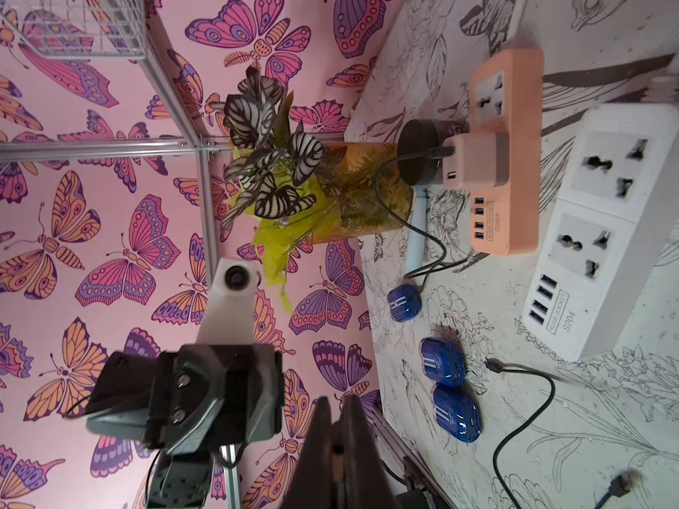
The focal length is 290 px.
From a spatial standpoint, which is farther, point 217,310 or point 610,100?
point 217,310

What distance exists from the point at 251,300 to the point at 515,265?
0.256 metres

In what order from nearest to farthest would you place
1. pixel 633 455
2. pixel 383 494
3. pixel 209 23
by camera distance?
pixel 383 494 < pixel 633 455 < pixel 209 23

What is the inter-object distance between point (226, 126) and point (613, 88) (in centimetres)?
36.2

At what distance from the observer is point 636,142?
15.6 centimetres

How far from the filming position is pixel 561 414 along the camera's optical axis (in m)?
0.254

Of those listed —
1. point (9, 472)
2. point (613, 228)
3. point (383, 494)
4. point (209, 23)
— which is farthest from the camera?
point (9, 472)

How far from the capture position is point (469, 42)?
30.3cm

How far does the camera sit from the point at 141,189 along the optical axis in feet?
2.495

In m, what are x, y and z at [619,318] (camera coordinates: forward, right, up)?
(0.193, 0.186, -0.040)

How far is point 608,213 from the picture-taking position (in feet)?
0.567

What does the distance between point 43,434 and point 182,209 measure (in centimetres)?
58.6

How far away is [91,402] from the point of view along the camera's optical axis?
25.0cm

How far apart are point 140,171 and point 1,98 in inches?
10.21

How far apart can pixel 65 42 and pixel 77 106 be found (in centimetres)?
17.9

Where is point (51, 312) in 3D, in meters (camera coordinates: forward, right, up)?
(0.700, -0.705, -0.133)

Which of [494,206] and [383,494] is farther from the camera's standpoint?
[494,206]

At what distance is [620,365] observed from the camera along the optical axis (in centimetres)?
20.5

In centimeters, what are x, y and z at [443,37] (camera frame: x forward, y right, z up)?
(34.1, 12.5, 24.2)

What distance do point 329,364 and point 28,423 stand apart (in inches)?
28.27

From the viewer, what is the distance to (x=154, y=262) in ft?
2.475

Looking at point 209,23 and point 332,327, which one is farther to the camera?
point 332,327

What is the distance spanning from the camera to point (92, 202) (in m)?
0.734
